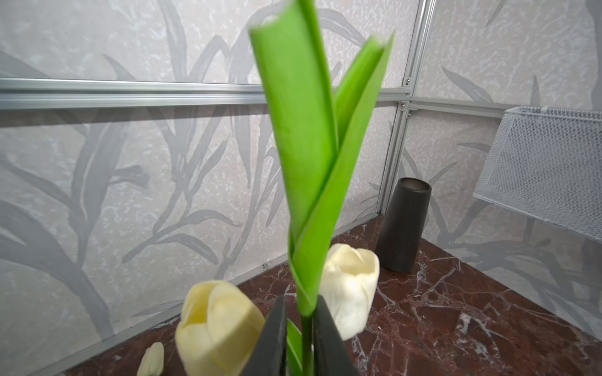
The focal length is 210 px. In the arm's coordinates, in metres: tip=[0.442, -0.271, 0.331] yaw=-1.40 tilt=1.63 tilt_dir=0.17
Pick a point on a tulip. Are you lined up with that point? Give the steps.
Tulip: at (220, 353)
Where the gripper would land if it went straight down: (298, 309)
Gap right in the image ≈ -0.029 m
Gap up in the image ≈ -0.018 m
Image right, in the arm's axes = (cos(yaw), sin(yaw)) = (cos(-1.40), sin(-1.40)) = (0.170, -0.985)
Image up, in the arm's axes = (-sin(yaw), cos(yaw)) = (0.985, 0.170)
Move = gap right · image right + gap up · image up = -0.029 · (0.170, -0.985) + (-0.018) · (0.985, 0.170) = (-0.023, 0.026) m
New position = tip + move = (0.442, -0.271) + (-0.023, 0.026) = (0.419, -0.245) m
Length of the move = √((-0.023)² + 0.026²) = 0.035 m
Lined up (within 0.02 m)? 0.035 ≥ 0.02, so no
